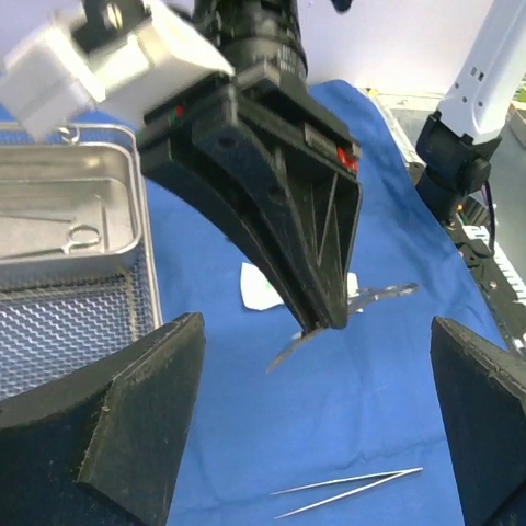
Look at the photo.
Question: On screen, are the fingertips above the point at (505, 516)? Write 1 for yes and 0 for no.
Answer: 1

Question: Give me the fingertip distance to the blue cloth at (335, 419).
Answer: 0.298 m

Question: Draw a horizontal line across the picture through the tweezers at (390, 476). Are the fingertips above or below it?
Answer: above

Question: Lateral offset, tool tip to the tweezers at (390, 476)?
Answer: 0.059 m to the right

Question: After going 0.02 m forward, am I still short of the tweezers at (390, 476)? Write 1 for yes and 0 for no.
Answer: 1

